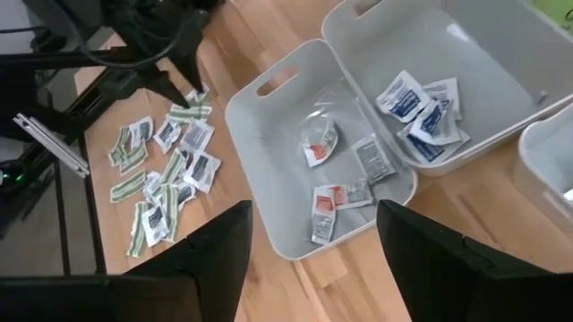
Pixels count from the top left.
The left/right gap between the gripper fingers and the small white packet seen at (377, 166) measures 3in right.
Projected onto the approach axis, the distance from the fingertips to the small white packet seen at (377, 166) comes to 7in.
